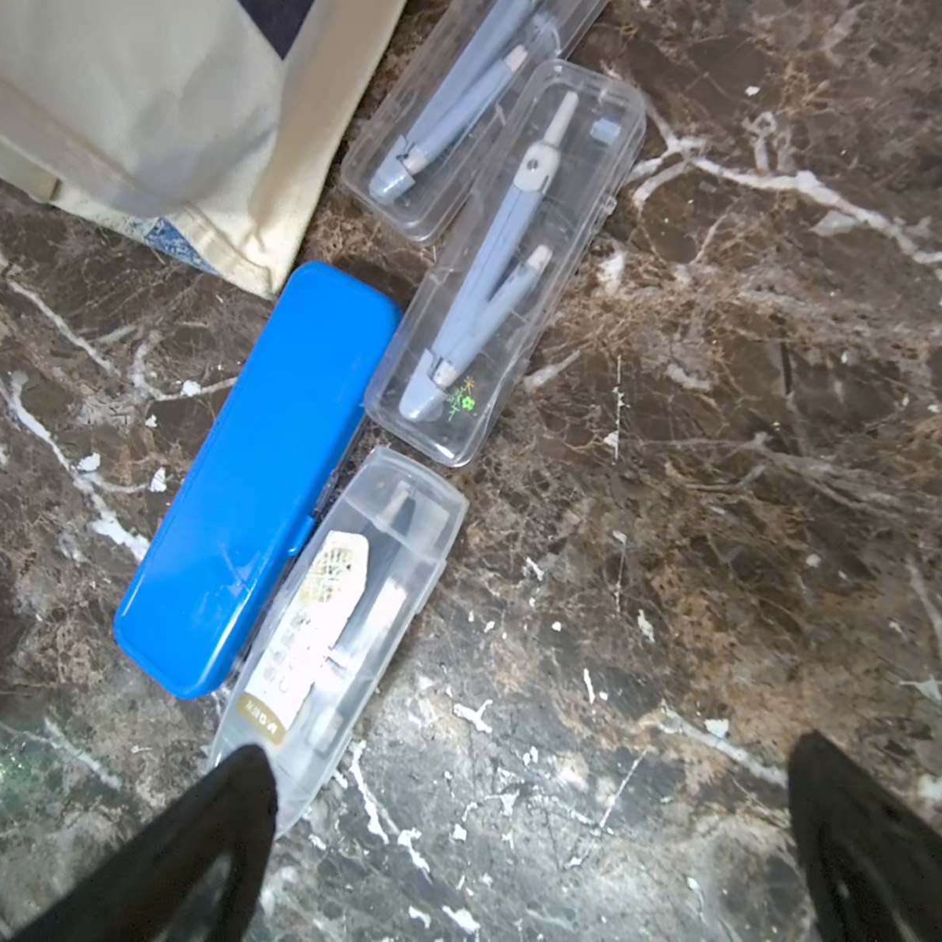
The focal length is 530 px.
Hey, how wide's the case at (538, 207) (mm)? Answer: 48mm
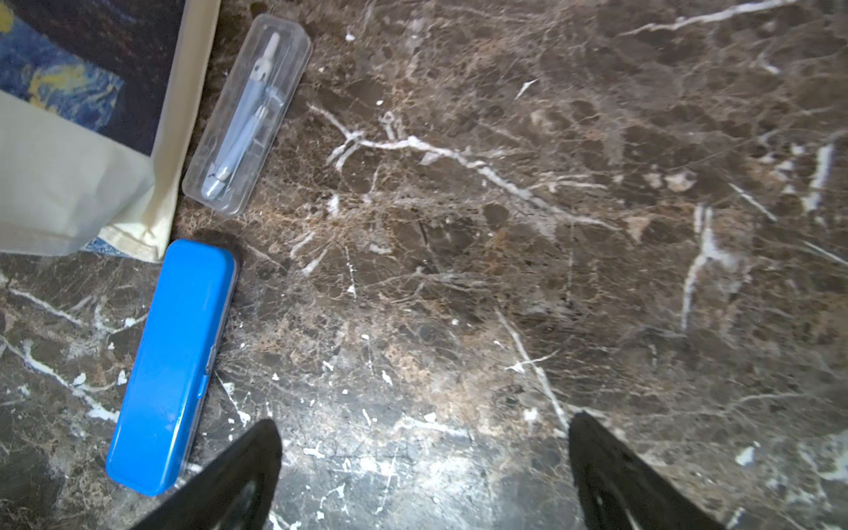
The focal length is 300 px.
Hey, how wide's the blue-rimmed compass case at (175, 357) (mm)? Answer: 53mm
